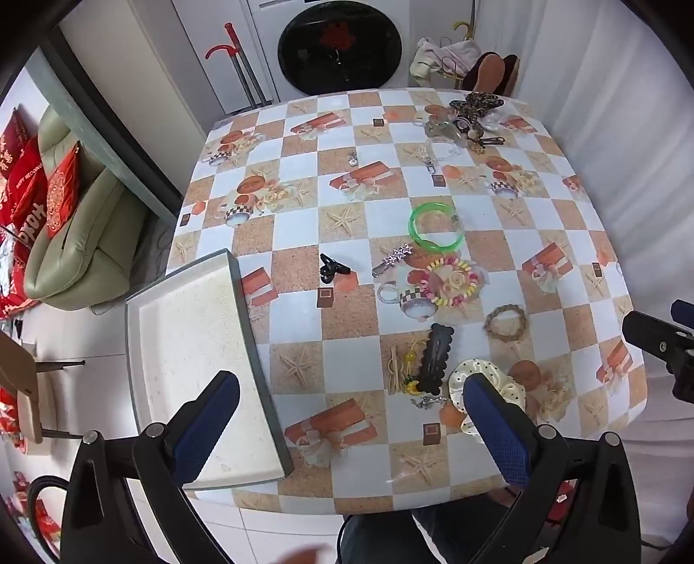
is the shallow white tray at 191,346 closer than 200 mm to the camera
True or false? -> false
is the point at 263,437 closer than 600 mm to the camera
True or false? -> true
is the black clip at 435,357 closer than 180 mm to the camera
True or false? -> false
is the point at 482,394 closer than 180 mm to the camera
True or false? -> true
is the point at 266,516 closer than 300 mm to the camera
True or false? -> false
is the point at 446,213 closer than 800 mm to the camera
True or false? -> true
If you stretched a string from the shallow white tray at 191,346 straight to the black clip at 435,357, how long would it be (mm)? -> Just about 313 mm.
